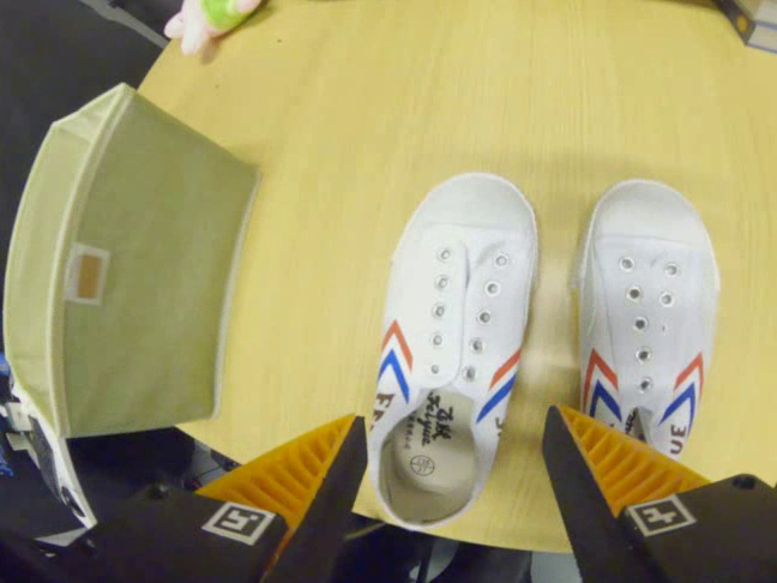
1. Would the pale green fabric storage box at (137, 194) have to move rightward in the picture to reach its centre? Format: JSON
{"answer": "yes"}
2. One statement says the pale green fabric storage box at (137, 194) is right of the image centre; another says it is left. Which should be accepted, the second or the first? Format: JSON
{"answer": "the second"}
